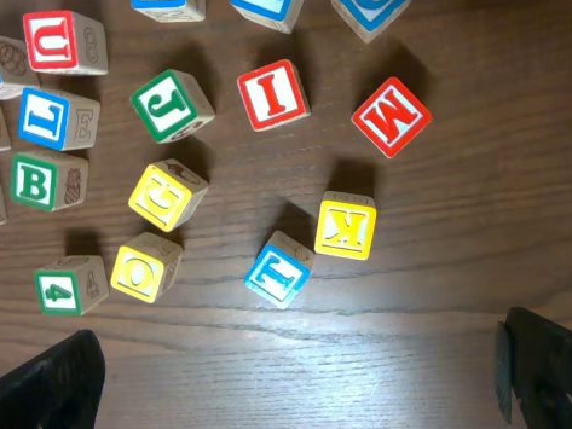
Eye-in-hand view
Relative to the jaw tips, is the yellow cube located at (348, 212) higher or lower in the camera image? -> The yellow cube located at (348, 212) is higher in the camera image.
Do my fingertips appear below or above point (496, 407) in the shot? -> In the shot, the fingertips are above point (496, 407).
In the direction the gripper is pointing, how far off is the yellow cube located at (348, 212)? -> Along the tool axis, the yellow cube located at (348, 212) sits beyond the tool tip by 0.120 m.
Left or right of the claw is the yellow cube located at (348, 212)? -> Relative to my fingers, the yellow cube located at (348, 212) is on my right.
